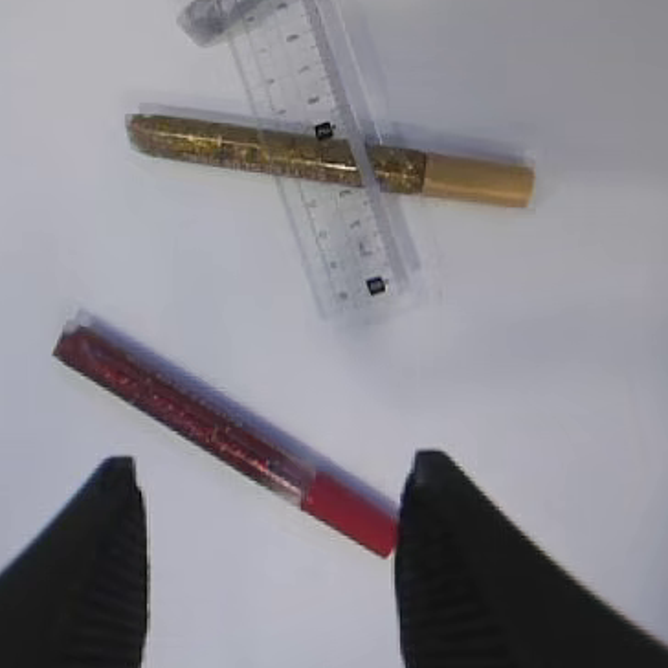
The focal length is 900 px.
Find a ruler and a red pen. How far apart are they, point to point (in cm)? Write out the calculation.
Ruler: at (309, 89), depth ≈ 29.2 cm
Red pen: at (226, 432), depth ≈ 29.6 cm
Difference across the image ≈ 11.5 cm
Depth difference = 29.6 − 29.2 = 0.4 cm
Total distance = √(difference across the image² + depth difference²) = √(11.5² + 0.4²) = 11.5 cm
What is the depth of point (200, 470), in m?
0.309
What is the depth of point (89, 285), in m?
0.312
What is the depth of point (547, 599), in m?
0.082
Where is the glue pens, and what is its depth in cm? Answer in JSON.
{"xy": [327, 160], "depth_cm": 28.3}
